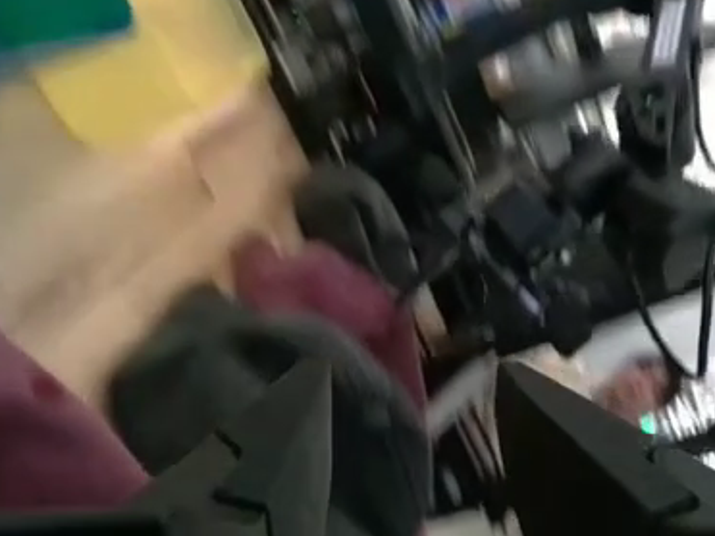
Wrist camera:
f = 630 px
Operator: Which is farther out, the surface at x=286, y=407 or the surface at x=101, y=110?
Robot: The surface at x=101, y=110
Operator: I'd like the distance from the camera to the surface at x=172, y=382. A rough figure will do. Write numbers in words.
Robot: Twenty-three centimetres
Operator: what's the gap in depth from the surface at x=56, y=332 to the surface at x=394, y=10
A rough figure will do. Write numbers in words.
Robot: Forty-four centimetres
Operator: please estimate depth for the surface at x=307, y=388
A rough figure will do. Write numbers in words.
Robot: Nine centimetres
